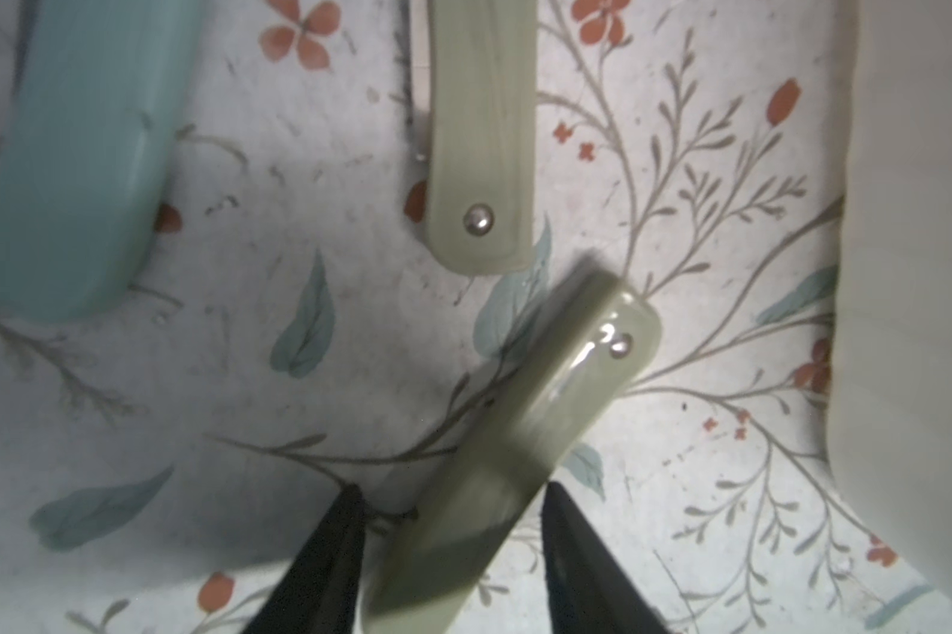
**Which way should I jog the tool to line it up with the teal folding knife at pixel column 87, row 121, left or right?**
left

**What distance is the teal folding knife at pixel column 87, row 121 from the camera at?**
approx. 6.6 centimeters

